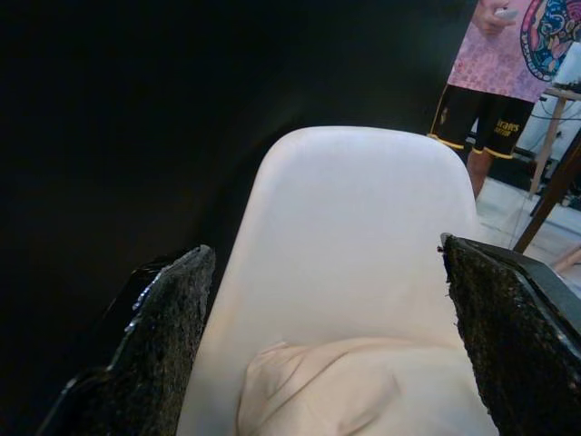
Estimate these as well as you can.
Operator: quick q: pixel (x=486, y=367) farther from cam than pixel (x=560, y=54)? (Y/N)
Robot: N
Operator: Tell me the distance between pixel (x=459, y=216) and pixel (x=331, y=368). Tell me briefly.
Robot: The distance of pixel (x=459, y=216) from pixel (x=331, y=368) is about 237 millimeters.
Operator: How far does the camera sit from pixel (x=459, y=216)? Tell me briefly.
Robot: The depth of pixel (x=459, y=216) is 454 millimeters.
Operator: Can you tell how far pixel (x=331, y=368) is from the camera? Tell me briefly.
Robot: In this image, the depth of pixel (x=331, y=368) is roughly 394 millimeters.
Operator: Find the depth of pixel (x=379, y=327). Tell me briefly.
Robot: From the viewpoint of this photo, pixel (x=379, y=327) is 488 millimeters away.
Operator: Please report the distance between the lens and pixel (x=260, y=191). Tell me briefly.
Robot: The depth of pixel (x=260, y=191) is 356 millimeters.
